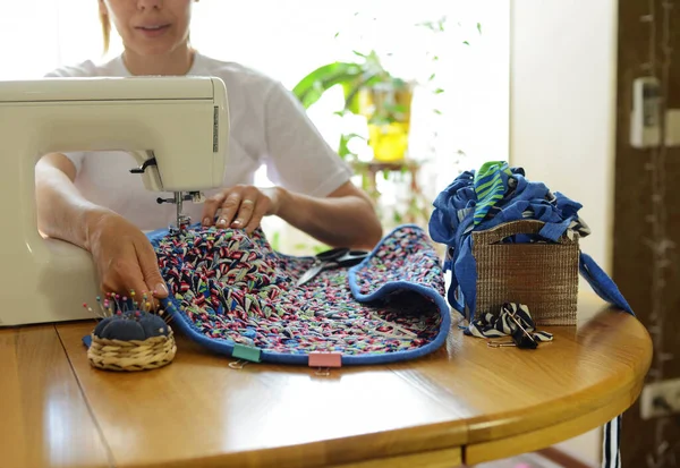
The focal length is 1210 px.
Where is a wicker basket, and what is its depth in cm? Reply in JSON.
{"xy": [527, 273], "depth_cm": 141.6}
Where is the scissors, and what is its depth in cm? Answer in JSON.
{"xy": [333, 262], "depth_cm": 169.5}
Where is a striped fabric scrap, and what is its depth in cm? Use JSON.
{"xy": [490, 187], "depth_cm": 143.9}
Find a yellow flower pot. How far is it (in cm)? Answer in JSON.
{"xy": [387, 120], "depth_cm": 281.9}
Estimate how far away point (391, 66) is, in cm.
291.7
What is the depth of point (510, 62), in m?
2.73
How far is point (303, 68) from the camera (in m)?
2.87
